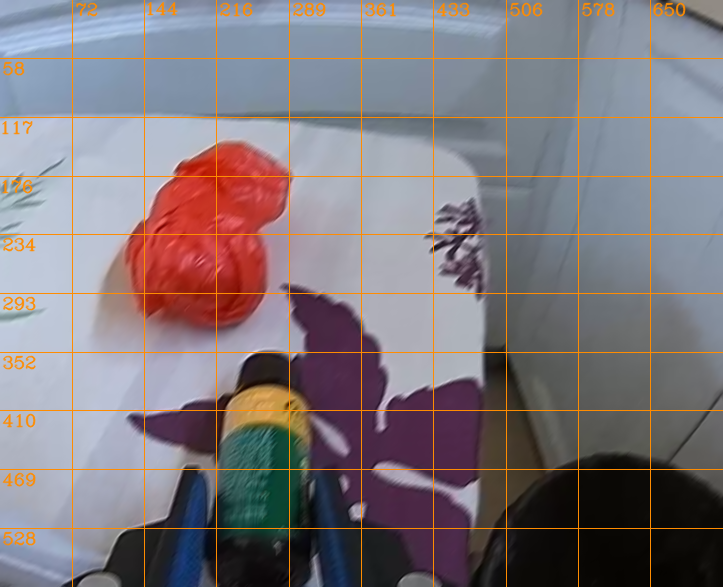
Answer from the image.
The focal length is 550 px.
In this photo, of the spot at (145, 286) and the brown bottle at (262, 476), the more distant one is the spot at (145, 286).
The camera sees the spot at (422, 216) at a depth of 25.8 cm.
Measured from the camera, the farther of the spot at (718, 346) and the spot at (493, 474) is the spot at (493, 474).
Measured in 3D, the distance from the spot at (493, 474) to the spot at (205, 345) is 71.5 cm.
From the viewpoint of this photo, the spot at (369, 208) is 25.8 cm away.
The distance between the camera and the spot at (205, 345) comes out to 18.0 cm.
